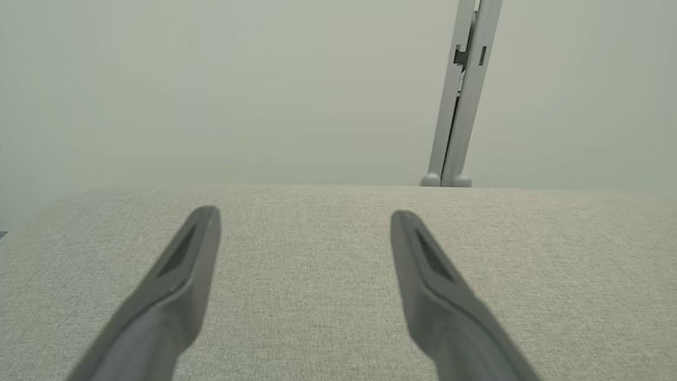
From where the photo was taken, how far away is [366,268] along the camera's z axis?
1.247 ft

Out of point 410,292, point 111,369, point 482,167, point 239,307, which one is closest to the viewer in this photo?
point 111,369

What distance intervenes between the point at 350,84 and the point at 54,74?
1.871 ft

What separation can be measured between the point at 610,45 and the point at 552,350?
761mm

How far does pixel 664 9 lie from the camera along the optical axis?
83.7cm

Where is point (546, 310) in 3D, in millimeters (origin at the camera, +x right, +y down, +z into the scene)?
(164, 95, 350)

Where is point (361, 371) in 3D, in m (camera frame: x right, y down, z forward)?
(0.015, 0.120, 0.282)

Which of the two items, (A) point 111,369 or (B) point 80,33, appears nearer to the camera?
(A) point 111,369

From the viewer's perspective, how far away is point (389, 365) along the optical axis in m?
0.289

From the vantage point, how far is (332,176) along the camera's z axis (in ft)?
3.038

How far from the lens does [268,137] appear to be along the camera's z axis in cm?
86.8

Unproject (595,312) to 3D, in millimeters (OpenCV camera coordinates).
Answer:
(204, 97, 354)

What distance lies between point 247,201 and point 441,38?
0.540 metres

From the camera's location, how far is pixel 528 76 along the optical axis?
2.856 ft

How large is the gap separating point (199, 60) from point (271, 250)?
53.3 cm

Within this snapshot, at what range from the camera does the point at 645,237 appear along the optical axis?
18.71 inches

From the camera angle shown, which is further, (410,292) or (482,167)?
(482,167)

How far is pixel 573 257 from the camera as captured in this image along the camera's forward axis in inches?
16.63

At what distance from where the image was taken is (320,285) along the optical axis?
35.3 centimetres

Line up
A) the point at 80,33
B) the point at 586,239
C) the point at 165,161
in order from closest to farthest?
the point at 586,239 → the point at 80,33 → the point at 165,161

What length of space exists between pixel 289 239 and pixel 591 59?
75.9 centimetres

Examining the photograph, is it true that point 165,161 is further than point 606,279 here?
Yes

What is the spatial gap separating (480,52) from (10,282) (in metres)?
0.824
